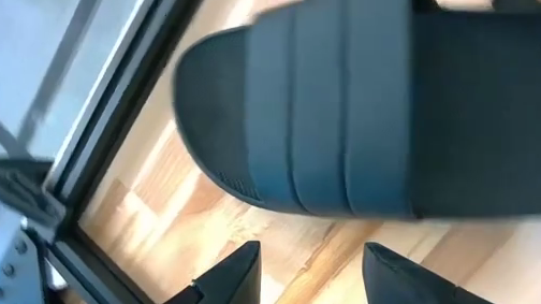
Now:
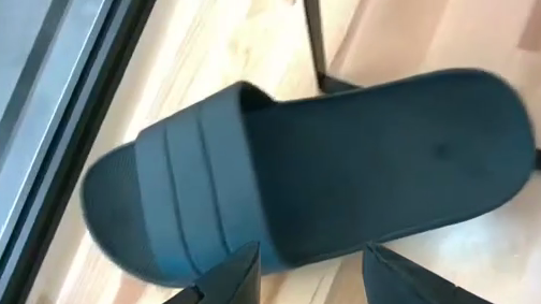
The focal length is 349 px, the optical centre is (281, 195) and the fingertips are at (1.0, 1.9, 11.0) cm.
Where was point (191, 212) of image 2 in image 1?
[307, 128]
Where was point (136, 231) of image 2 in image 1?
[232, 135]
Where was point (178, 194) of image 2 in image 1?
[295, 103]
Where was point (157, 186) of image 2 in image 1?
[269, 88]
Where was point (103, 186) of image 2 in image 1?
[201, 75]
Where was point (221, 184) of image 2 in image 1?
[357, 100]
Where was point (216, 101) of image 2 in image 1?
out of view
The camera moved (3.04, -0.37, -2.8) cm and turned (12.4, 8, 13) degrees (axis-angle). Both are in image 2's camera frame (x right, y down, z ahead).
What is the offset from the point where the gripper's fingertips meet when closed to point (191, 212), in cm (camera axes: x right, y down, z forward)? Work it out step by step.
Same point in image 1: (307, 128)
Lens distortion: small
Corrected for the turn = (307, 128) rotated by (-12.4, -8, -13) degrees = (251, 205)
Shift in x = 251 - 191 = 60 px
Pixels from centre = 251 - 281 = -30 px
Depth = (focal length * move right - pixels from centre * move ahead) / shift = (349 * 3.04 - (-30) * (-2.8)) / 60 = (1060.96 - 84) / 60 = 976.96 / 60 = 16.3 cm
Right of the camera = (x - centre x) * depth / focal length = (191 - 281) * 16.3 / 349 = -4.2 cm
Down from the camera = (y - centre y) * depth / focal length = (212 - 195) * 16.3 / 349 = 0.8 cm
Offset = (right, down, depth) - fingertips = (-4.2, 0.8, 16.3) - (1.0, 1.9, 11.0) = (-5.2, -1.1, 5.3) cm
If I closed now, would that point be between the fingertips? no
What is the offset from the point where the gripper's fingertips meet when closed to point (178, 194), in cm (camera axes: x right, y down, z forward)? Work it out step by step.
Same point in image 1: (295, 103)
Lens distortion: small
Corrected for the turn = (295, 103) rotated by (-12.4, -8, -13) degrees = (235, 184)
Shift in x = 235 - 178 = 57 px
Pixels from centre = 235 - 281 = -46 px
Depth = (focal length * move right - pixels from centre * move ahead) / shift = (349 * 3.04 - (-46) * (-2.8)) / 57 = (1060.96 - 128.8) / 57 = 932.16 / 57 = 16.4 cm
Right of the camera = (x - centre x) * depth / focal length = (178 - 281) * 16.4 / 349 = -4.8 cm
Down from the camera = (y - centre y) * depth / focal length = (194 - 195) * 16.4 / 349 = 0.0 cm
Offset = (right, down, depth) - fingertips = (-4.8, 0.0, 16.4) - (1.0, 1.9, 11.0) = (-5.8, -1.9, 5.4) cm
If I closed now, would that point be between the fingertips? no
